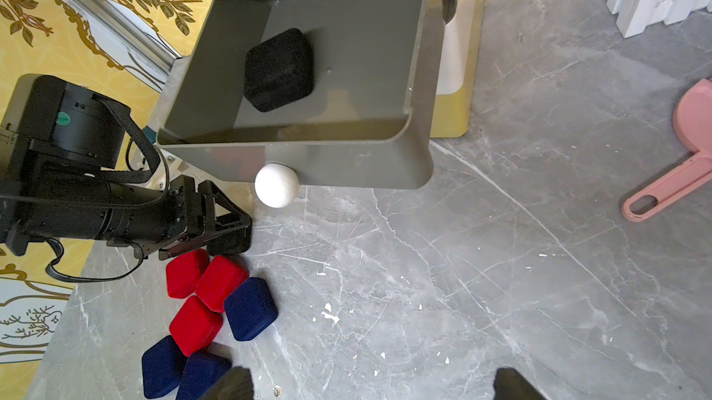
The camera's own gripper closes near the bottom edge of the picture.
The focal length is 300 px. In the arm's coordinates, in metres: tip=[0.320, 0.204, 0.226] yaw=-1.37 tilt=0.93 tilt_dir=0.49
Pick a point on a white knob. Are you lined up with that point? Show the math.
White knob: at (277, 182)
Where the gripper would land if it went straight down: (449, 364)
Gap right in the picture ~ -0.079 m
Gap up in the picture ~ 0.105 m
Picture right, in the arm's axes = (cos(yaw), sin(yaw)) = (cos(-1.37), sin(-1.37)) = (0.199, -0.980)
Picture up, in the arm's axes = (-sin(yaw), cos(yaw)) = (0.980, 0.199)
Move = gap right * picture right + gap up * picture up = -0.079 * (0.199, -0.980) + 0.105 * (0.980, 0.199) = (0.087, 0.098) m
Target = tip + move = (0.320, 0.204) + (0.087, 0.098) = (0.407, 0.302) m
Length of the move = sqrt(0.087**2 + 0.098**2) = 0.131 m
Lined up (within 0.02 m)? 0.131 >= 0.02, so no
